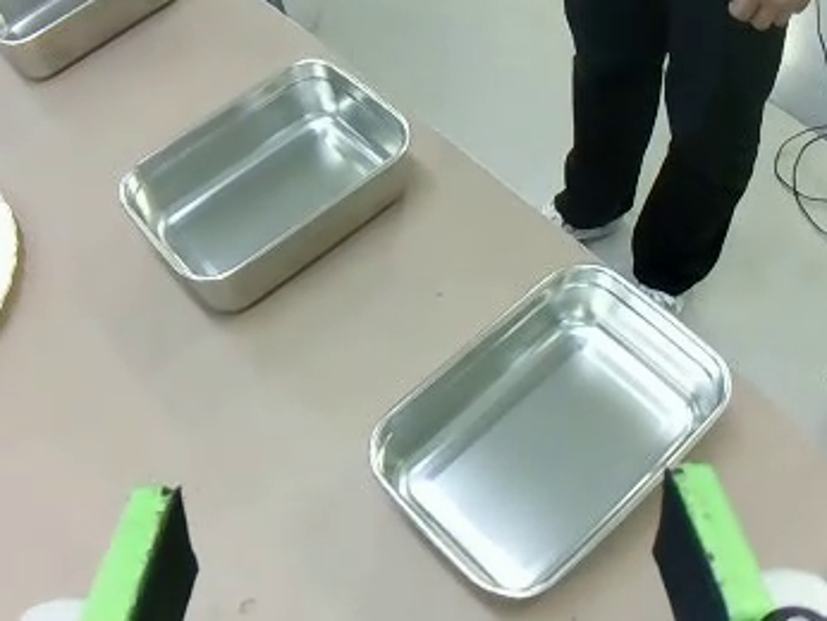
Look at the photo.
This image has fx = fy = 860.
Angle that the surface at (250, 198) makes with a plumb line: 89 degrees
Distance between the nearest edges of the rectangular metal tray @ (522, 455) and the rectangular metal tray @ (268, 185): 12.6 cm
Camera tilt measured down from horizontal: 59 degrees
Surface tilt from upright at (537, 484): 89 degrees
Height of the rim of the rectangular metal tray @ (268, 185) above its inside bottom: 4.9 cm
